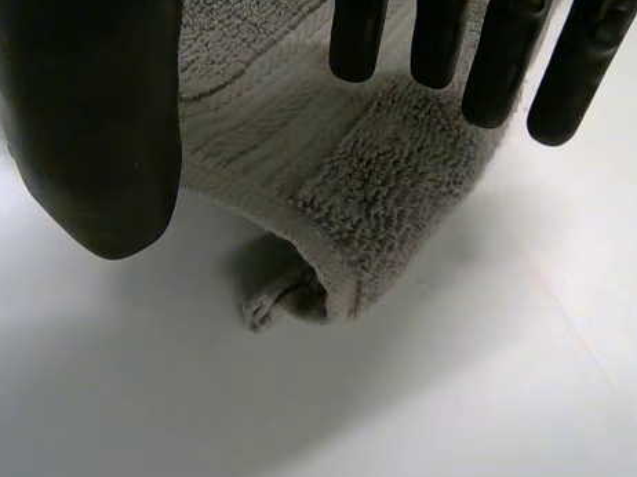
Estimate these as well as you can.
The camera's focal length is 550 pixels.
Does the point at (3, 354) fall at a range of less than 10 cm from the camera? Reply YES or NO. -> NO
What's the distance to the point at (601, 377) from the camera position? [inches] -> 10.4 in
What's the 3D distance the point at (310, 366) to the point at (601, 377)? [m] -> 0.149 m
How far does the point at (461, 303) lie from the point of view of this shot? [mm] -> 260 mm
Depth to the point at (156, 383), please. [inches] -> 8.2 in
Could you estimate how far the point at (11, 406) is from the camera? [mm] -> 195 mm
